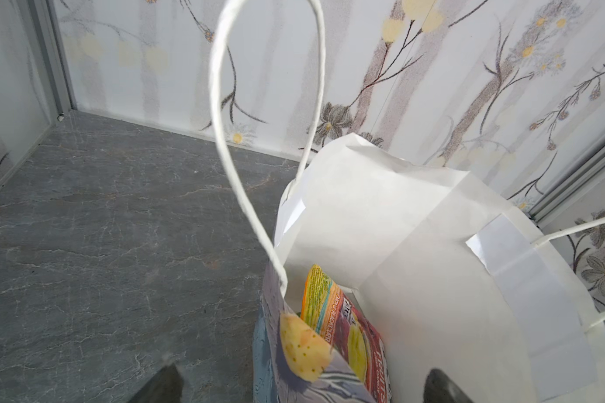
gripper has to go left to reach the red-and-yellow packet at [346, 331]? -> No.
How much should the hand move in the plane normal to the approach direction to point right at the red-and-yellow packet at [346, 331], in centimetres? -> 4.2 to the right and 12.2 down
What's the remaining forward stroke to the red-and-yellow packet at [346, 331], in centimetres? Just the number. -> 13.2
